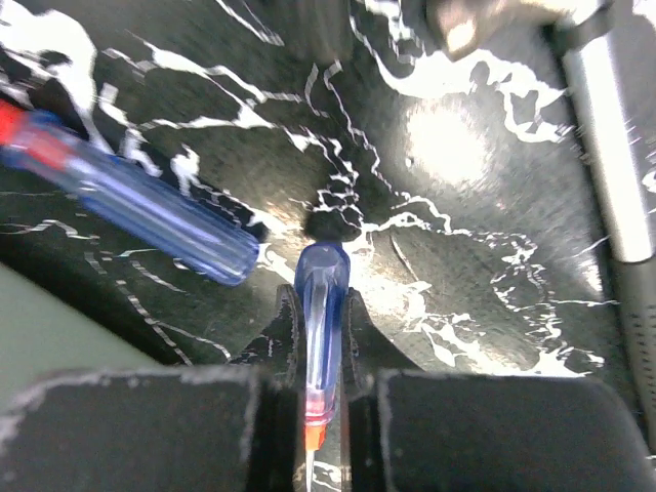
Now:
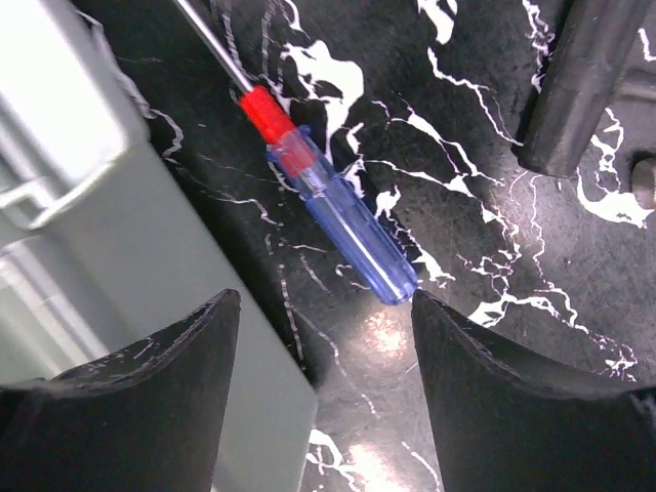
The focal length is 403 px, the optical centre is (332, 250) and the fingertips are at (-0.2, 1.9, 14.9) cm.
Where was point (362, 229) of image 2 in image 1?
[169, 211]
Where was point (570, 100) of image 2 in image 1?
out of view
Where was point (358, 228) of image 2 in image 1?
[163, 210]
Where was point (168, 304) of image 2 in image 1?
out of view
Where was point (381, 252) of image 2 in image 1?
[203, 228]
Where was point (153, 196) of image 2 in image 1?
out of view
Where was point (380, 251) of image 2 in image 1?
[201, 228]
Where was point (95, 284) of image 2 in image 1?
out of view
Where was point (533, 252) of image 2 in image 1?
[369, 165]
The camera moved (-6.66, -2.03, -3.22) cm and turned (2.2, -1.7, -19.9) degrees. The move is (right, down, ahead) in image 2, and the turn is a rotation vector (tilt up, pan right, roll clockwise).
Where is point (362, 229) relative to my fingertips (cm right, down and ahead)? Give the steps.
Match in image 1: (169, 211)
Lens distortion: small
Corrected for the turn = (169, 211) rotated by (-2.2, 1.7, 19.9) degrees = (203, 176)
Shift in x = 203 - 362 = -159 px
Pixels from centre = 203 - 332 = -129 px
Depth = (focal length × move right - pixels from centre × move ahead) / shift = (403 × (-6.66) - (-129) × (-3.22)) / (-159) = (-2683.98 - 415.38) / (-159) = -3099.36 / (-159) = 19.5 cm
Right of the camera = (x - centre x) × depth / focal length = (362 - 332) × 19.5 / 403 = 1.5 cm
Down from the camera = (y - centre y) × depth / focal length = (229 - 250) × 19.5 / 403 = -1.0 cm
Offset = (right, down, depth) - fingertips = (1.5, -1.0, 19.5) - (-0.2, 1.9, 14.9) = (1.7, -2.9, 4.6) cm
Between the fingers? no
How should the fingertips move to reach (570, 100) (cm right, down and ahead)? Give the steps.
Match in image 1: out of view, so can't triangulate
Estimated depth ≈ 14.3 cm
Right of the camera ≈ 8.6 cm
Down from the camera ≈ -5.4 cm
Offset = (right, down, depth) - fingertips = (8.6, -5.4, 14.3) - (-0.2, 1.9, 14.9) = (8.8, -7.3, -0.6) cm
Between the fingers? no
